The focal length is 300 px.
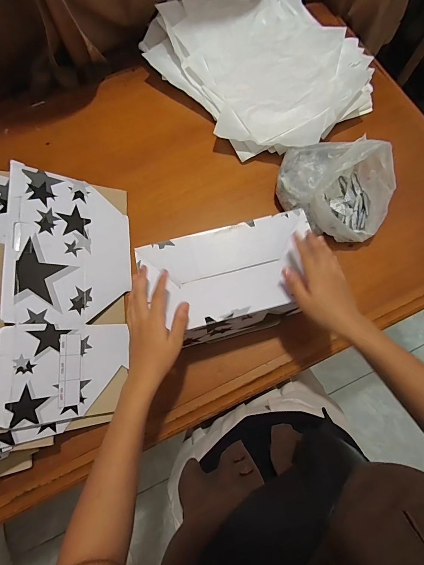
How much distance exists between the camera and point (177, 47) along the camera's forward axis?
25.51 inches

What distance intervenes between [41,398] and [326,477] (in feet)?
1.293

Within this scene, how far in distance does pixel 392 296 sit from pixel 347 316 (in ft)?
0.703

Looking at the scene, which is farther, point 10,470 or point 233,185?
point 233,185

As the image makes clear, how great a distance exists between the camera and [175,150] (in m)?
0.651

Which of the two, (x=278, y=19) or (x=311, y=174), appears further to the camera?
(x=278, y=19)

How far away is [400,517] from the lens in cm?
19.4

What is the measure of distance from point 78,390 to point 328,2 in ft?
3.351

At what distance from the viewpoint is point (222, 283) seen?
0.481m

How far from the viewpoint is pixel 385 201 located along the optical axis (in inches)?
20.81

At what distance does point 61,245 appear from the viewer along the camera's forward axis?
0.516m

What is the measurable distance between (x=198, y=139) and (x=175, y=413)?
21.57 inches

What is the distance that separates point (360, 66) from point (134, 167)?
20.95 inches

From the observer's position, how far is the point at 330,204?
1.774 ft

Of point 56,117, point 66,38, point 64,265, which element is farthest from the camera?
point 56,117

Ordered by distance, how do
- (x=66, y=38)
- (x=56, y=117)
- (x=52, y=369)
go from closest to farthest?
(x=52, y=369)
(x=66, y=38)
(x=56, y=117)

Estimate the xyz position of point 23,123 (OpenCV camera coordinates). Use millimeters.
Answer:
(-423, -357, 679)

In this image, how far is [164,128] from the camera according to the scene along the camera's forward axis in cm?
66.4

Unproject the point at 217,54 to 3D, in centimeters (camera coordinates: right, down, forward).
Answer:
(1.2, -50.0, 66.4)

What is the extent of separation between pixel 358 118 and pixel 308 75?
0.471 feet

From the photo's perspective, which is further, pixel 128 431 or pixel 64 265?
pixel 64 265

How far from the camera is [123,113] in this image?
2.223ft

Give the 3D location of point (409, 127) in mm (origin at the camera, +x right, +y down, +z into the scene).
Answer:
(413, -324, 634)
